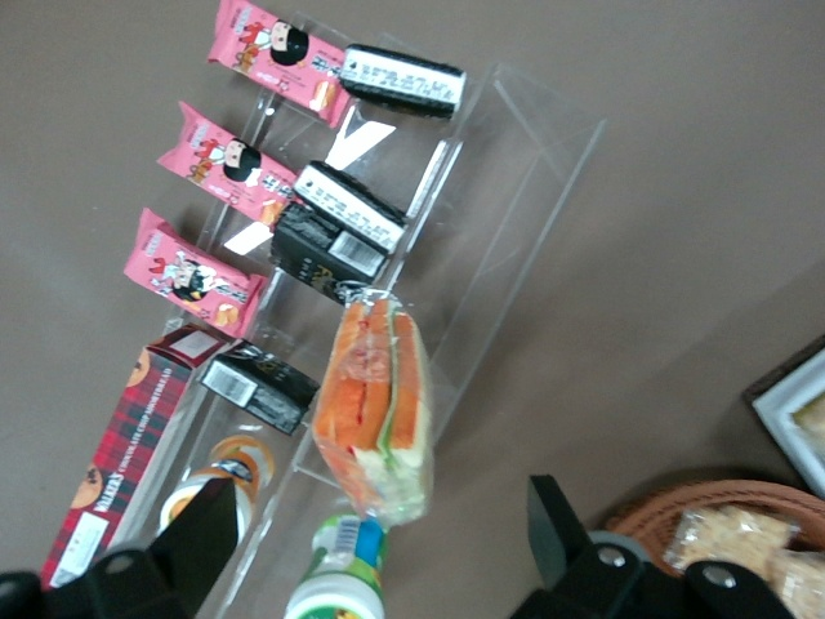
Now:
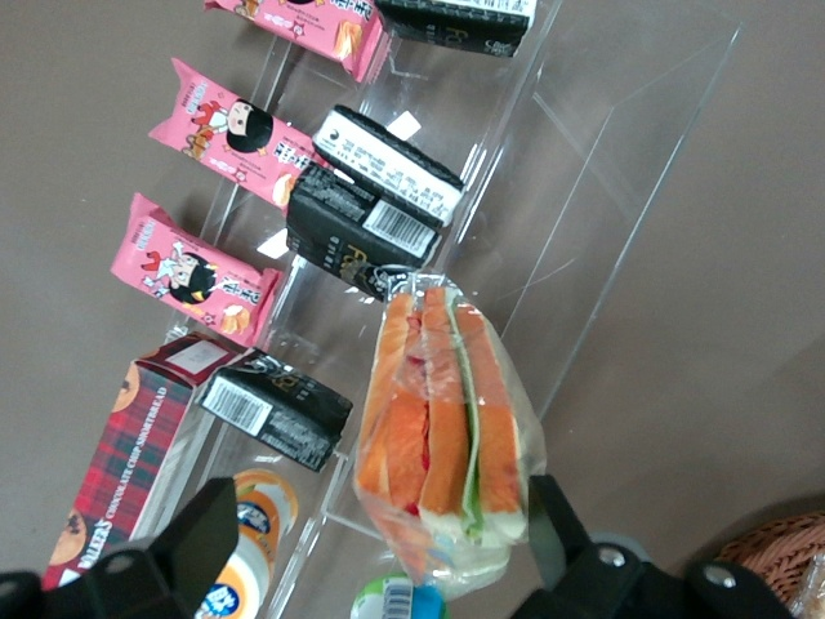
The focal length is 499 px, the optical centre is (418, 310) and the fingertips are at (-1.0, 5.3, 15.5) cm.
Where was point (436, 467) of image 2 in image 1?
[366, 423]
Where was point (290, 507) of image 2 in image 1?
[268, 465]
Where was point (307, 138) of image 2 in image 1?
[289, 172]
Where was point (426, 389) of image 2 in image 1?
[365, 373]
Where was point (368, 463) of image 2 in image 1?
[322, 419]
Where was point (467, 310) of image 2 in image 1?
[402, 317]
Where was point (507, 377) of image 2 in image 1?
[421, 366]
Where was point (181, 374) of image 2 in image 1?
[182, 358]
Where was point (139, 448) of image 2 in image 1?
[148, 416]
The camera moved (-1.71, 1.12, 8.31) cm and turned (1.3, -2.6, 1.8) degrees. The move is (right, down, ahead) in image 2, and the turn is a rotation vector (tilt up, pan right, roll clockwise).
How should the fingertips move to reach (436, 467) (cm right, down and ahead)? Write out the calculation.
In image 1: (366, 423)
Lens distortion: small
Without the rotation = (366, 423) rotated by (-1.3, 2.6, -1.8) degrees = (392, 436)
Parallax in x = 392 - 436 = -44 px
Pixels from centre = 392 - 418 = -26 px
Depth = (focal length * move right - pixels from centre * move ahead) / parallax = (499 * (-1.71) - (-26) * 8.31) / (-44) = (-853.29 - (-216.06)) / (-44) = -637.23 / (-44) = 14.5 cm
Right of the camera = (x - centre x) * depth / focal length = (436 - 418) * 14.5 / 499 = 0.5 cm
Down from the camera = (y - centre y) * depth / focal length = (467 - 310) * 14.5 / 499 = 4.6 cm
Offset = (right, down, depth) - fingertips = (0.5, 4.6, 14.5) - (-1.0, 5.3, 15.5) = (1.5, -0.7, -1.0) cm
Between the fingers? yes
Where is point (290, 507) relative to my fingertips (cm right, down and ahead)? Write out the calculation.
In image 1: (268, 465)
Lens distortion: small
Without the rotation = (268, 465) rotated by (-1.3, 2.6, -1.8) degrees = (296, 480)
Parallax in y = 480 - 507 = -27 px
Pixels from centre = 480 - 310 = 170 px
Depth = (focal length * move down - pixels from centre * move ahead) / parallax = (499 * 1.12 - 170 * 8.31) / (-27) = (558.88 - 1412.7) / (-27) = -853.82 / (-27) = 31.6 cm
Right of the camera: about -8.1 cm
Down from the camera: about 12.6 cm
Offset = (right, down, depth) - fingertips = (-8.1, 12.6, 31.6) - (-1.0, 5.3, 15.5) = (-7.1, 7.3, 16.1) cm
Between the fingers? no
